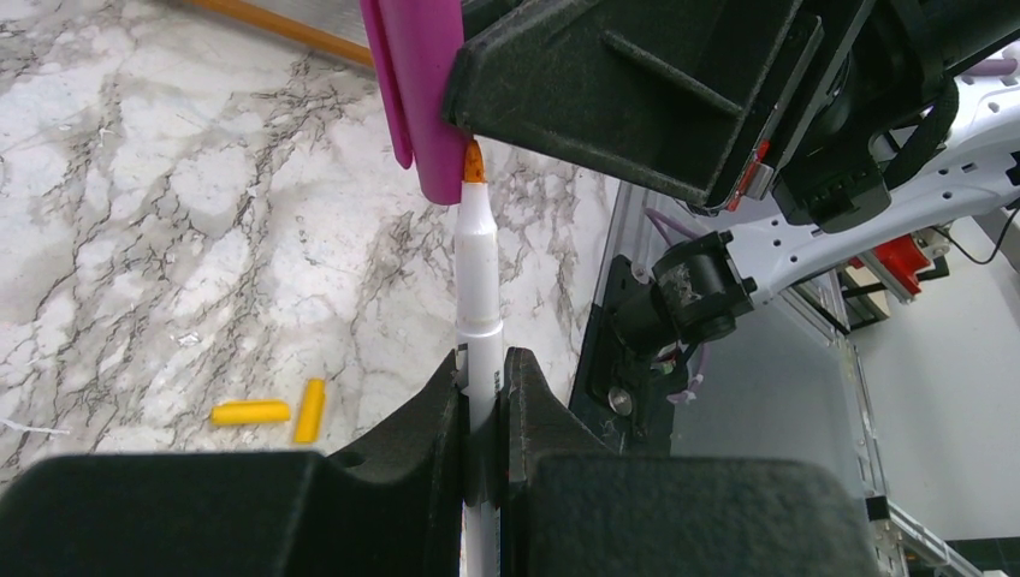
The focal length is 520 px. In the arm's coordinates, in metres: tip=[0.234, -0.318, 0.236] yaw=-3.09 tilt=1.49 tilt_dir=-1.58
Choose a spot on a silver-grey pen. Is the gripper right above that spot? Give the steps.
Silver-grey pen: pixel (479, 301)
Spot straight below the gripper: (280, 504)
Gap right in the image ≈ -0.029 m (measured parallel to the ground, though from here the point appears right of the landing spot)
Gap up in the image ≈ -0.014 m (measured parallel to the ground, though from here the point appears above the landing spot)
Image right, in the arm's axes = (cos(yaw), sin(yaw)) = (cos(-3.09), sin(-3.09)) = (-0.999, -0.052)
Image up, in the arm's axes = (-sin(yaw), cos(yaw)) = (0.052, -0.999)
Move = gap right × image right + gap up × image up = -0.029 × (-0.999, -0.052) + (-0.014) × (0.052, -0.999) = (0.028, 0.015) m
Goal = tip + move = (0.234, -0.318) + (0.028, 0.015) = (0.262, -0.303) m
Distance to move = √(0.028² + 0.015²) = 0.032 m
Lined up (within 0.02 m)? 0.032 ≥ 0.02, so no
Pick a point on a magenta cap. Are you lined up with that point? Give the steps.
Magenta cap: pixel (421, 96)
Spot straight below the gripper: (280, 504)
Gap right in the image ≈ -0.054 m (measured parallel to the ground, though from here the point appears right of the landing spot)
Gap up in the image ≈ 0.004 m
Image right, in the arm's axes = (cos(yaw), sin(yaw)) = (cos(-3.09), sin(-3.09)) = (-0.999, -0.052)
Image up, in the arm's axes = (-sin(yaw), cos(yaw)) = (0.052, -0.999)
Move = gap right × image right + gap up × image up = -0.054 × (-0.999, -0.052) + 0.004 × (0.052, -0.999) = (0.054, -0.001) m
Goal = tip + move = (0.234, -0.318) + (0.054, -0.001) = (0.288, -0.319) m
Distance to move = √(0.054² + (-0.001)²) = 0.054 m
Lined up (within 0.02 m)? 0.054 ≥ 0.02, so no
